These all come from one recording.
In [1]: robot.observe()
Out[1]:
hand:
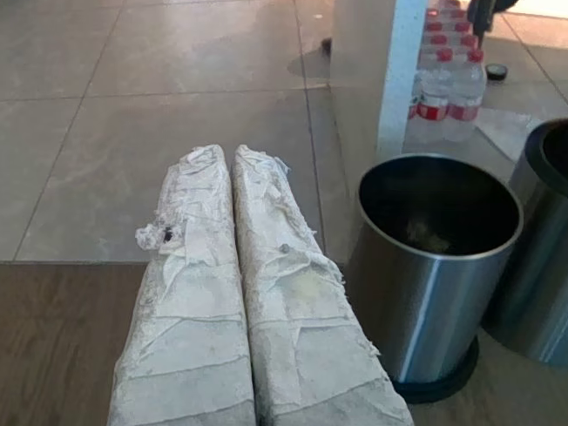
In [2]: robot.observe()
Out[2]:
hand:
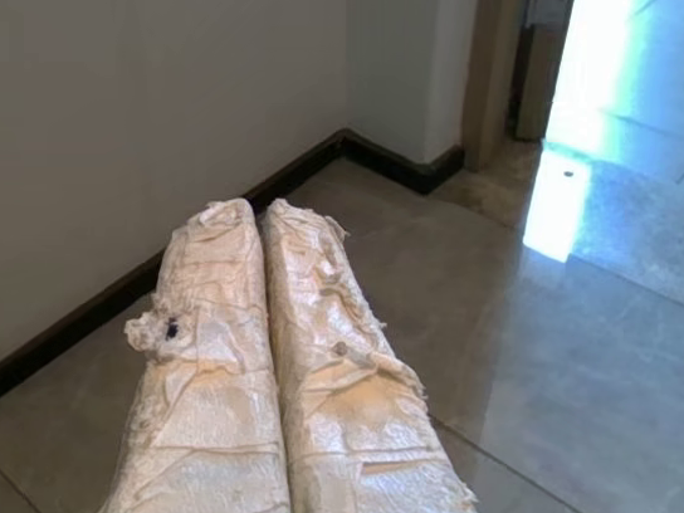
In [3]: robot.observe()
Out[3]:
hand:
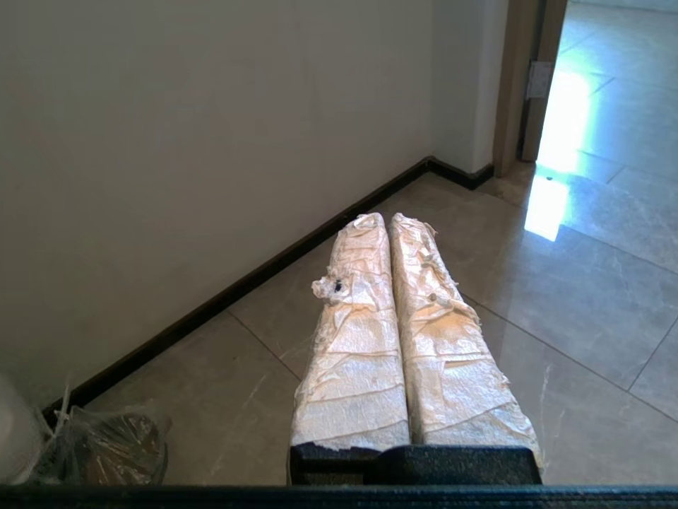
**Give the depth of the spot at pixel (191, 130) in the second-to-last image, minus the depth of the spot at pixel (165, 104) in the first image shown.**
-0.37 m

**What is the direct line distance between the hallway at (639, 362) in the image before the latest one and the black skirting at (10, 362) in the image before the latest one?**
around 0.79 m

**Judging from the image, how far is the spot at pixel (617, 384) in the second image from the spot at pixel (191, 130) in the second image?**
around 0.62 m

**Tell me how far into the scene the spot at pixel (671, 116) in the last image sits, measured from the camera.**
around 1.54 m

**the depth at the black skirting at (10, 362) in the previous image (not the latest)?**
around 0.99 m

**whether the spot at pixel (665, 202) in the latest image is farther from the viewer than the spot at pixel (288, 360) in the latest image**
yes

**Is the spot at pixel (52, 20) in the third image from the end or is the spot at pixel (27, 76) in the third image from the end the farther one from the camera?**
the spot at pixel (52, 20) in the third image from the end

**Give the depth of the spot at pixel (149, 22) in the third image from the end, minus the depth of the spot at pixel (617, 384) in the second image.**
0.78 m

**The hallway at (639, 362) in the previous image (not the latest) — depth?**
around 1.08 m

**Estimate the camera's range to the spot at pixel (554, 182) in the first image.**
around 0.79 m

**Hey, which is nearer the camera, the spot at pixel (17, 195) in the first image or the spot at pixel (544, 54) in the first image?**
the spot at pixel (17, 195) in the first image

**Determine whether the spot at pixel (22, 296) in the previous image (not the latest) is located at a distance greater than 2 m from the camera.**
no

